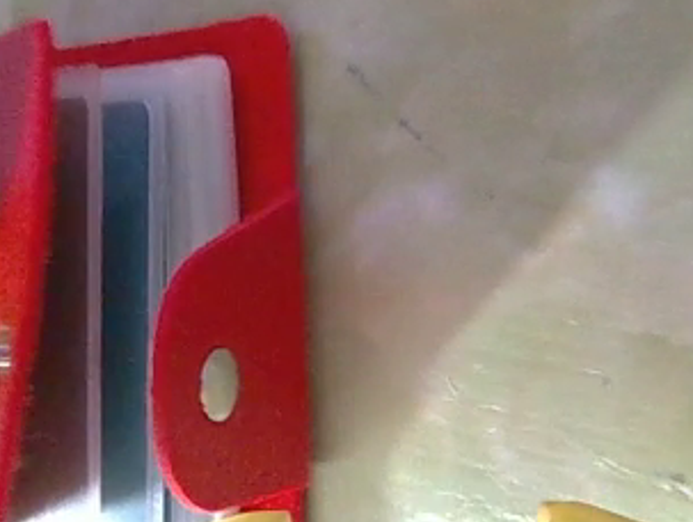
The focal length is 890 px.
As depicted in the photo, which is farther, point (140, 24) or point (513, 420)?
point (140, 24)

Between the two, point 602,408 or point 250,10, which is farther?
point 250,10

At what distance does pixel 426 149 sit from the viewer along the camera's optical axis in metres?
0.136

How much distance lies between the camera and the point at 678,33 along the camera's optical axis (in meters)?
0.112

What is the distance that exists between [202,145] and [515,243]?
58 mm

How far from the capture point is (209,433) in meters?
0.134

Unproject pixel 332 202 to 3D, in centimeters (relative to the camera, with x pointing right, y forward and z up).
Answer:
(-0.2, 14.8, 1.0)

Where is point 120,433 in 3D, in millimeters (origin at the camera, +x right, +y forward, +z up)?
(-41, 166, -31)

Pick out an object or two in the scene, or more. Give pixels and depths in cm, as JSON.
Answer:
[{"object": "card holder", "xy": [259, 179], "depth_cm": 15.4}, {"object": "blue credit card", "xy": [126, 271], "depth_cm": 16.0}]

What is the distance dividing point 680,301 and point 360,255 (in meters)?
0.052

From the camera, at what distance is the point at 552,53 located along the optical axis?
0.122 meters

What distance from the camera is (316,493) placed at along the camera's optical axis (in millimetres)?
155

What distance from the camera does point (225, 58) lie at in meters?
0.156

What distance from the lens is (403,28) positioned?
0.137 m

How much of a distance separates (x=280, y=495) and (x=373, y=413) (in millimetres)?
22

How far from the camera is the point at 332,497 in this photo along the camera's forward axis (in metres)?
0.153

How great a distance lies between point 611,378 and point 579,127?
0.035 m

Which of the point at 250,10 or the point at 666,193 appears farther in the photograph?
the point at 250,10
